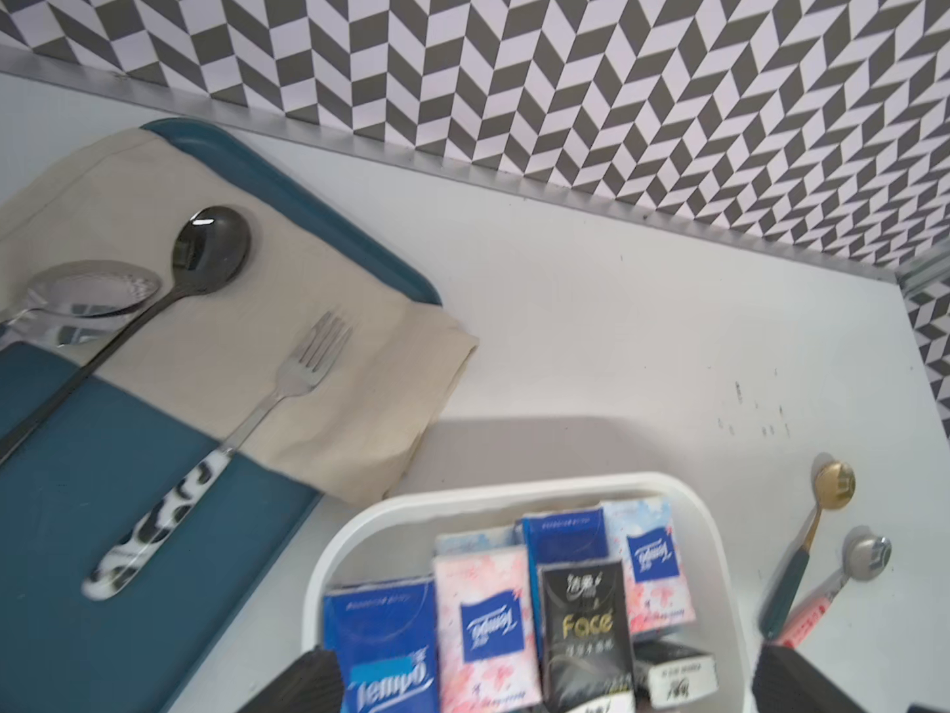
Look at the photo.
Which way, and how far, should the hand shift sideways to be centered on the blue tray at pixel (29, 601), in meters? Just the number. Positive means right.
-0.240
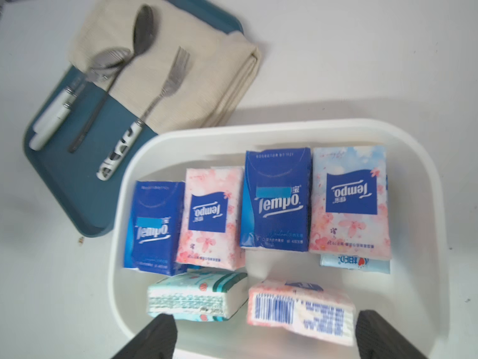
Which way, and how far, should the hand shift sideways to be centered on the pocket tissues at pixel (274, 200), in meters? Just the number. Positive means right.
+0.015
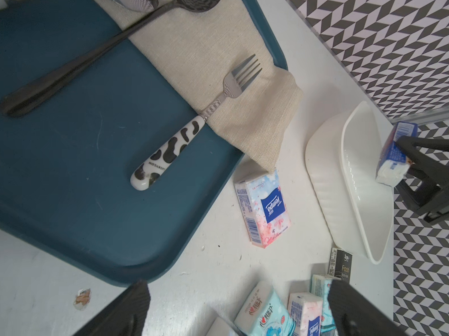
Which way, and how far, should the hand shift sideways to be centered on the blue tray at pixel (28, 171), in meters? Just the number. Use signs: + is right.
-0.126
